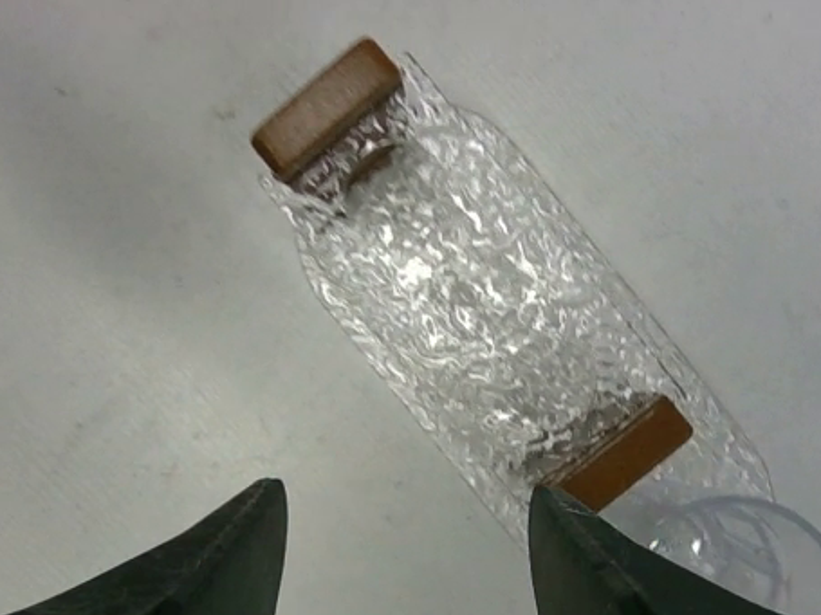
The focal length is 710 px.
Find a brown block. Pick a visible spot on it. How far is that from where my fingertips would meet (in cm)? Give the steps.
Where the fingertips would meet: pixel (404, 502), depth ≈ 14.9 cm
Brown block: pixel (359, 80), depth ≈ 25.6 cm
Ahead = object depth − fingertip depth = 25.6 − 14.9 = 10.7 cm
Right of the fingertips ≈ -1.8 cm
Down from the fingertips ≈ -13.9 cm
Straight-line distance = √(ahead² + right² + down²) = √(10.7² + (-1.8)² + (-13.9)²) = 17.6 cm
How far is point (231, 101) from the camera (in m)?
0.34
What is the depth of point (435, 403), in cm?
34.2
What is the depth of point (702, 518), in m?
0.34
